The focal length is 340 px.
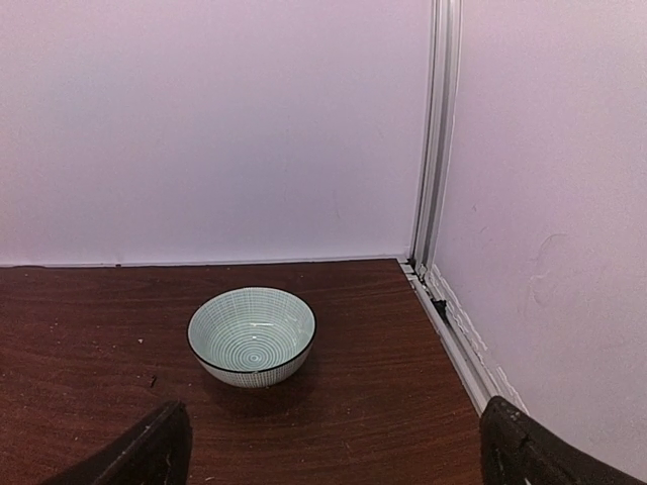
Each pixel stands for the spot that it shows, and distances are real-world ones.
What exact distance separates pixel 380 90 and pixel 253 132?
0.18m

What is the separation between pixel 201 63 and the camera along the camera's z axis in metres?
0.38

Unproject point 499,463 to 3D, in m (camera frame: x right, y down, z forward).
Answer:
(0.049, 0.063, 0.075)

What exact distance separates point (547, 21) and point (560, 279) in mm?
228

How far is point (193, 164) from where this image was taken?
0.44 metres

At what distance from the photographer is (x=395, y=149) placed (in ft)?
1.52

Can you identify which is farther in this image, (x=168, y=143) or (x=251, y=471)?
(x=168, y=143)

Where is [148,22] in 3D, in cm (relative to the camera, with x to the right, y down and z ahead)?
(-23.6, -28.5, 34.3)

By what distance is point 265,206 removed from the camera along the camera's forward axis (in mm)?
479

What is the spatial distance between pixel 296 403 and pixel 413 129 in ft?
1.23

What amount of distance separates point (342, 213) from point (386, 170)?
90mm

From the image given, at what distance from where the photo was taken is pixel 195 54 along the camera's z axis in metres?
0.37

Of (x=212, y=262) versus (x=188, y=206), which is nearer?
(x=188, y=206)

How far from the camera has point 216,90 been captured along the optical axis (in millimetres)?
399

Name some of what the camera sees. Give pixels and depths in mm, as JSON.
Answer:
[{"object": "fine-lined pale bowl", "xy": [250, 335], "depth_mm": 316}]

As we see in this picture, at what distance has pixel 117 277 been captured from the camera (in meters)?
0.43

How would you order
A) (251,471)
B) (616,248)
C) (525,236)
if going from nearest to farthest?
(616,248) → (251,471) → (525,236)

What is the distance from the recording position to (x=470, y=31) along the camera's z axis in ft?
1.13
